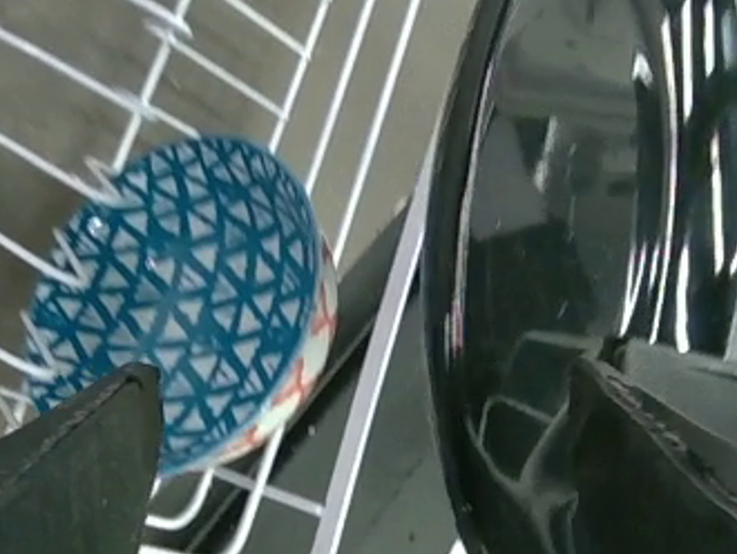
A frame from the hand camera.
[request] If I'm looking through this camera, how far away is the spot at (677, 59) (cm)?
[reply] 20.1 centimeters from the camera.
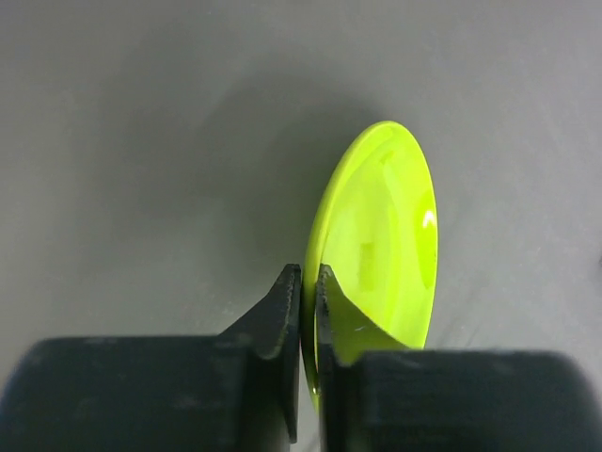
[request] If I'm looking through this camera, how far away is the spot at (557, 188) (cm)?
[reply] 29.3 centimeters from the camera.
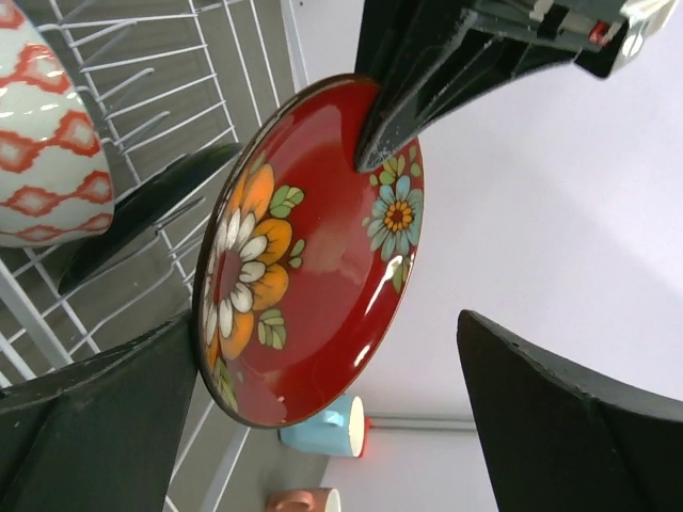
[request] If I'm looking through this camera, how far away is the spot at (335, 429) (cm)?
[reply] 56.6 centimeters from the camera.
